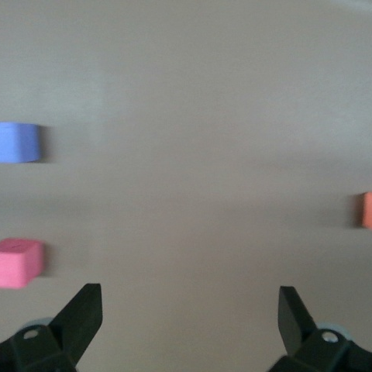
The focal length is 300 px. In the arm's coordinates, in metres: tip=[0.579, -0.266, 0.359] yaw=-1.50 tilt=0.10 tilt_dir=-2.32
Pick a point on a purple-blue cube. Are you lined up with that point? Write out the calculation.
Purple-blue cube: pixel (5, 143)
Where the gripper would land: (190, 192)
Gap right in the image: about -0.265 m
Gap up in the image: about 0.091 m
Image right, in the arm's axes = (cos(yaw), sin(yaw)) = (cos(-1.50), sin(-1.50)) = (0.071, -0.997)
Image up, in the arm's axes = (-sin(yaw), cos(yaw)) = (0.997, 0.071)
Move = gap right * image right + gap up * image up = -0.265 * (0.071, -0.997) + 0.091 * (0.997, 0.071) = (0.072, 0.271) m
Target = tip + move = (0.579, -0.266) + (0.072, 0.271) = (0.651, 0.005) m
Length of the move = sqrt(0.072^2 + 0.271^2) = 0.280 m
Lined up (within 0.02 m)? 0.280 >= 0.02, so no
